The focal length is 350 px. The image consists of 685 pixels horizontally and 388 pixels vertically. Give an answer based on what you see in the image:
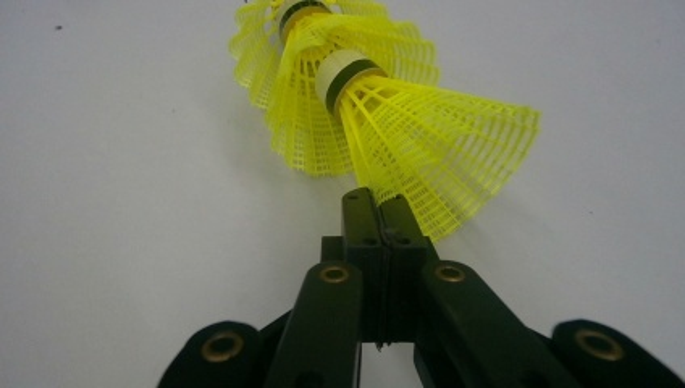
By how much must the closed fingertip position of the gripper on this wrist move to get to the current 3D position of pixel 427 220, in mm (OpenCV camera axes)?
(21, 3, 9)

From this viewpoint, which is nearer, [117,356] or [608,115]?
[117,356]

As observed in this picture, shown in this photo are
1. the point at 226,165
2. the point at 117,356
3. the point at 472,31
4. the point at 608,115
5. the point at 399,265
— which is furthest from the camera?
the point at 472,31

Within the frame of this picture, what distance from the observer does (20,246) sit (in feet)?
0.404

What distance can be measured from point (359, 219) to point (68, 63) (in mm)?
170

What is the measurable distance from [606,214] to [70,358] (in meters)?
0.209

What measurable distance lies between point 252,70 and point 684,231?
198mm

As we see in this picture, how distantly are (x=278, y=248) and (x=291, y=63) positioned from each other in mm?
66

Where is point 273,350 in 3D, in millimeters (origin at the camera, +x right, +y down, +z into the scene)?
(-12, 27, 61)

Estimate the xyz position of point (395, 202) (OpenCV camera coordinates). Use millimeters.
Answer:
(15, 3, 97)

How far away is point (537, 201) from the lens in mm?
152

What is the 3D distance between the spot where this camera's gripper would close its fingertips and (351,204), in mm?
19

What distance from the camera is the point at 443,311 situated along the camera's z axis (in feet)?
0.202

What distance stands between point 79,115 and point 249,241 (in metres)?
0.098

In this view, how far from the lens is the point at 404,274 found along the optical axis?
3.01 inches

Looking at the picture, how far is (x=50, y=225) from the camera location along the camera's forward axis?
12.8 centimetres

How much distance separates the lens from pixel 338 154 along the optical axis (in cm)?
14.3

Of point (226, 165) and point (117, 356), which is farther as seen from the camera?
point (226, 165)

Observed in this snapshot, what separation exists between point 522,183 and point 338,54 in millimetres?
100

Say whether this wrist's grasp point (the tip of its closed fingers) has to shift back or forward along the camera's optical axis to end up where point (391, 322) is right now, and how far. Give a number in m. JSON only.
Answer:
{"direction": "back", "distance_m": 0.034}

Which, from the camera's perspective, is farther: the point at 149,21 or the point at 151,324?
the point at 149,21

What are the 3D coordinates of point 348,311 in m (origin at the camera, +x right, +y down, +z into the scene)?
(0.001, 0.020, 0.060)

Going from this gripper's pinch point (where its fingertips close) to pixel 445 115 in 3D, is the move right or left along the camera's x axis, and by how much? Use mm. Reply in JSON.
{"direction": "right", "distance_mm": 25}

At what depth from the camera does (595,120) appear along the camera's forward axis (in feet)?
0.589

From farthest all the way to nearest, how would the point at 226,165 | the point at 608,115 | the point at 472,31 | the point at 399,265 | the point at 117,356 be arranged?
1. the point at 472,31
2. the point at 608,115
3. the point at 226,165
4. the point at 117,356
5. the point at 399,265

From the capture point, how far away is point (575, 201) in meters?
0.154

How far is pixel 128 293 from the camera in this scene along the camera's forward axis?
0.119 m
